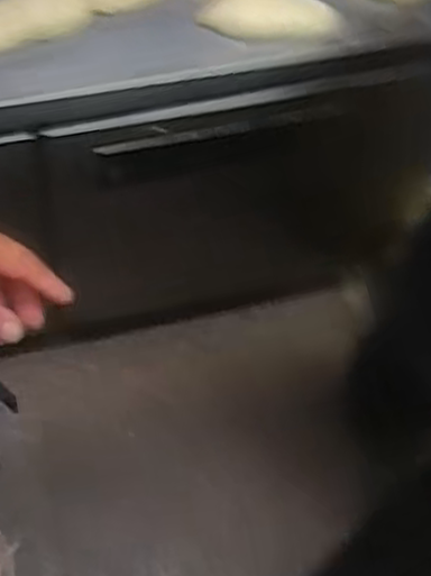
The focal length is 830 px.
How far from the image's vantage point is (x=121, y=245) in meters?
1.102

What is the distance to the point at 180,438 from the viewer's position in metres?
1.419

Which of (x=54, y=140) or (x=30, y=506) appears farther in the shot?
(x=30, y=506)

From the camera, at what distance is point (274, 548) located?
1369mm

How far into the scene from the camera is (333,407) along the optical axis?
54.79 inches

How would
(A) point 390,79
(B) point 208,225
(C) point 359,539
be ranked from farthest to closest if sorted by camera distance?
(C) point 359,539, (B) point 208,225, (A) point 390,79

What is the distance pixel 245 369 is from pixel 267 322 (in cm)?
11.2

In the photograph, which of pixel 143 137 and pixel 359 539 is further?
pixel 359 539

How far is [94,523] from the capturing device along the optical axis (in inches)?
54.47

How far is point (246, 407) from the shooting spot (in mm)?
1420

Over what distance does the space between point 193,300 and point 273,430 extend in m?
0.254

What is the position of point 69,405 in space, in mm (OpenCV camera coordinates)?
(-255, 205, 1434)

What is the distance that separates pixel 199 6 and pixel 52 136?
0.200 metres

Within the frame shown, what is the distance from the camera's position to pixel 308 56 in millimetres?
867

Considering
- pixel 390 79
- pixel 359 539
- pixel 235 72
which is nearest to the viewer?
pixel 235 72

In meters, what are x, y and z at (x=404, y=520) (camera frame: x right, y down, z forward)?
(0.293, 0.363, 1.334)

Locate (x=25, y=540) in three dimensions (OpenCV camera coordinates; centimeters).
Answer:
(-31.6, 41.9, 136.1)

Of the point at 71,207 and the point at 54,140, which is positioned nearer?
the point at 54,140

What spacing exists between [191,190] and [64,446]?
0.599 m

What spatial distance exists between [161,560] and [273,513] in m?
0.200

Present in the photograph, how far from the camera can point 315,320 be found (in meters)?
1.473

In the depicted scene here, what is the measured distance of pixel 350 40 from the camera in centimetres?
87.0

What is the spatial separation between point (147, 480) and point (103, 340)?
10.38 inches
